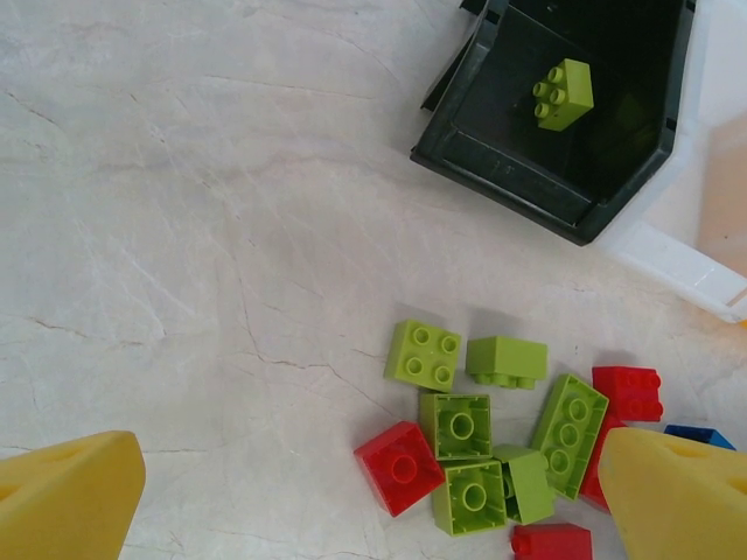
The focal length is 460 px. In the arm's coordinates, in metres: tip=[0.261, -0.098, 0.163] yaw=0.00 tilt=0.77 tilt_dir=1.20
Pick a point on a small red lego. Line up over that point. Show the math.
Small red lego: pixel (564, 541)
Spot straight below the gripper: (272, 424)
Error right in the image: about 0.153 m
Error up in the image: about -0.064 m
Image right, in the arm's axes = (cos(yaw), sin(yaw)) = (cos(0.00), sin(0.00)) = (1.000, 0.000)
Image up, in the arm's axes = (-sin(yaw), cos(yaw)) = (0.000, 1.000)
Move = error right * image right + error up * image up = 0.153 * (1.000, 0.000) + (-0.064) * (0.000, 1.000) = (0.153, -0.064) m
New position = tip + move = (0.261, -0.098) + (0.153, -0.064) = (0.414, -0.162) m
Distance to move = sqrt(0.153^2 + (-0.064)^2) = 0.166 m
Already lined up (within 0.02 m)? 0.166 >= 0.02, so no
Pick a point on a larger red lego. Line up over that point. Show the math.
Larger red lego: pixel (400, 467)
Spot straight below the gripper: (272, 424)
Error right in the image: about 0.059 m
Error up in the image: about -0.020 m
Image right, in the arm's axes = (cos(yaw), sin(yaw)) = (cos(0.00), sin(0.00)) = (1.000, 0.000)
Image up, in the arm's axes = (-sin(yaw), cos(yaw)) = (0.000, 1.000)
Move = error right * image right + error up * image up = 0.059 * (1.000, 0.000) + (-0.020) * (0.000, 1.000) = (0.059, -0.020) m
New position = tip + move = (0.261, -0.098) + (0.059, -0.020) = (0.320, -0.118) m
Distance to move = sqrt(0.059^2 + (-0.020)^2) = 0.062 m
Already lined up (within 0.02 m)? 0.062 >= 0.02, so no
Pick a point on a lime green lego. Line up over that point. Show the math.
Lime green lego: pixel (566, 432)
Spot straight below the gripper: (272, 424)
Error right in the image: about 0.167 m
Error up in the image: about -0.008 m
Image right, in the arm's axes = (cos(yaw), sin(yaw)) = (cos(0.00), sin(0.00)) = (1.000, 0.000)
Image up, in the arm's axes = (-sin(yaw), cos(yaw)) = (0.000, 1.000)
Move = error right * image right + error up * image up = 0.167 * (1.000, 0.000) + (-0.008) * (0.000, 1.000) = (0.167, -0.008) m
New position = tip + move = (0.261, -0.098) + (0.167, -0.008) = (0.428, -0.106) m
Distance to move = sqrt(0.167^2 + (-0.008)^2) = 0.167 m
Already lined up (within 0.02 m)? 0.167 >= 0.02, so no
